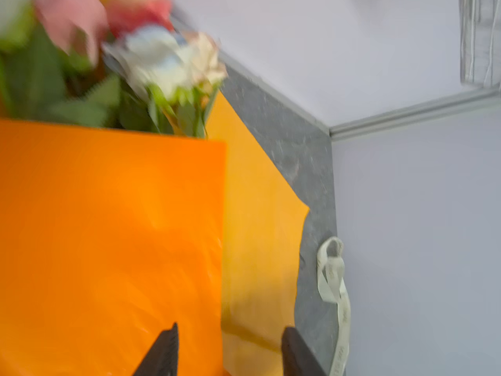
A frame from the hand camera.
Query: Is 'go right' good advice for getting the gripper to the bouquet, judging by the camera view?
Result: no
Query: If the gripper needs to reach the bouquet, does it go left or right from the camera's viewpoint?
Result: left
